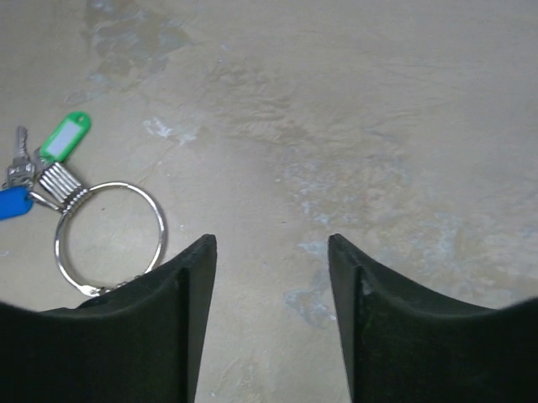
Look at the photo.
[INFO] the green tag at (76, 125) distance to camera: 26.3 centimeters
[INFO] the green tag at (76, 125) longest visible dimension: 4.8 centimeters
